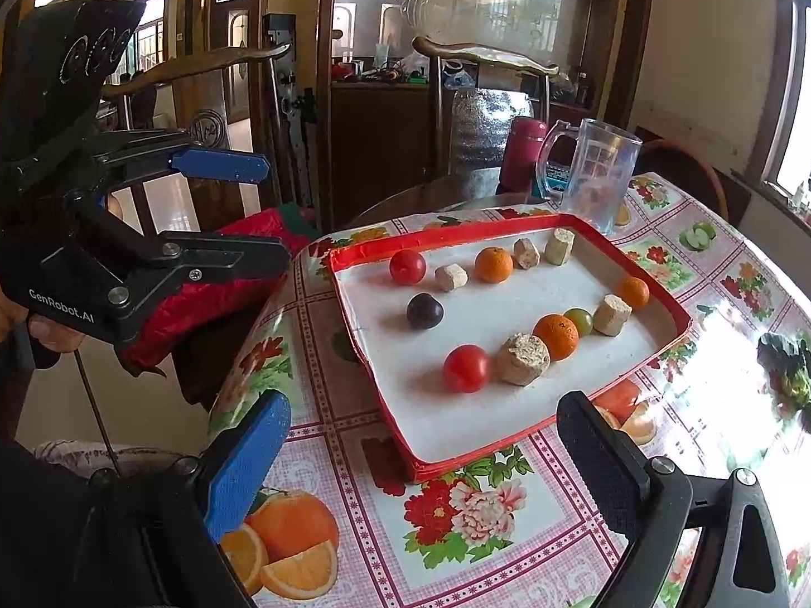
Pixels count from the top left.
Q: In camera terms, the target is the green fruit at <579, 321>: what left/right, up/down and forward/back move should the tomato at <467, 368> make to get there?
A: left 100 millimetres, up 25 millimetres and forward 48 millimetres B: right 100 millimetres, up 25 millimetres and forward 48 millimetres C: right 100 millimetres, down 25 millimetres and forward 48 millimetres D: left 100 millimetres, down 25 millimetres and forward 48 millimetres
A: B
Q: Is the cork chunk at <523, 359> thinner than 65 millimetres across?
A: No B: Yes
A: B
